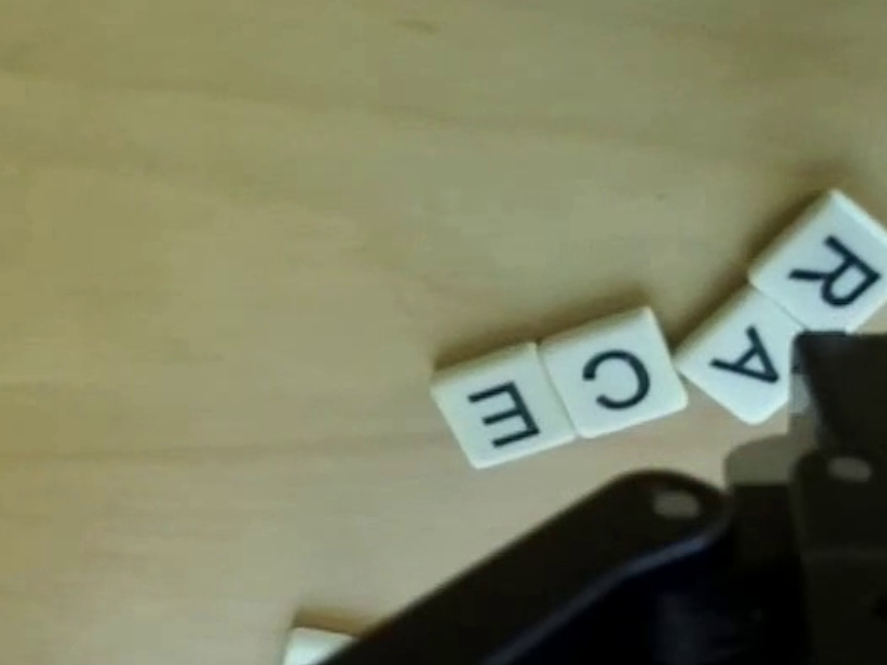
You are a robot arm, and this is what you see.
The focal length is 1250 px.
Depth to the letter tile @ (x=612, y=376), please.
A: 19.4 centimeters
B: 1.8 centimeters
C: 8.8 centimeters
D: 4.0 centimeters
A
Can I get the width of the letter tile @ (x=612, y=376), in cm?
1.9 centimeters
